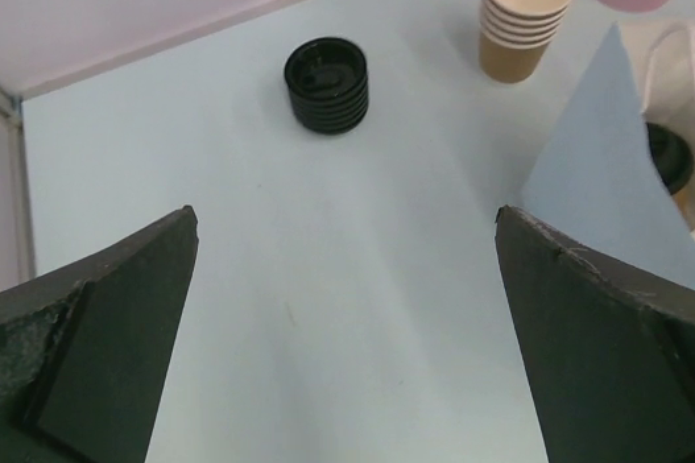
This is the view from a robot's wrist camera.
Question: From the wrist camera view, how far is the round black plastic lid at (671,154) from the fingertips (cm)?
Answer: 34.5

